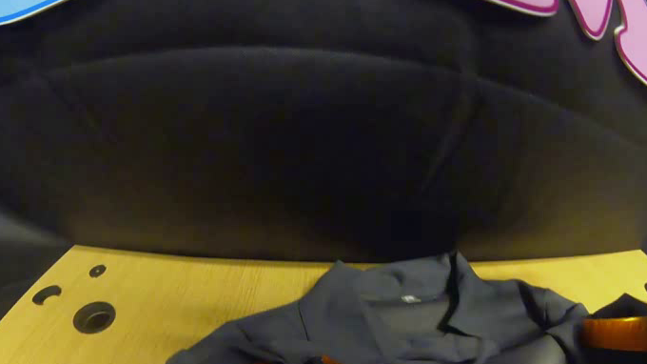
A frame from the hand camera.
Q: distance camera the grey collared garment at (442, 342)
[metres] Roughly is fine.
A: about 0.20 metres
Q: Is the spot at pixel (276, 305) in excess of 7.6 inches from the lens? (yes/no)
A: yes
